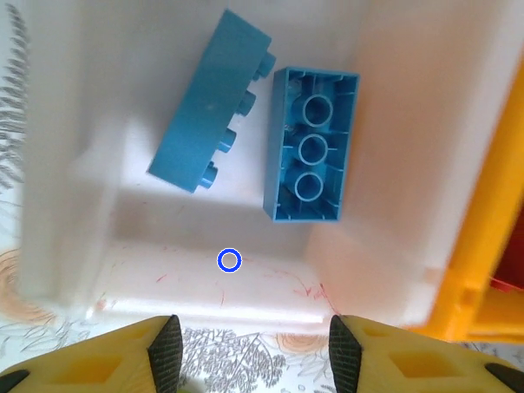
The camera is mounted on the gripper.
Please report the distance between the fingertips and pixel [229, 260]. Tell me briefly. Around 0.078 meters to pixel [229, 260].
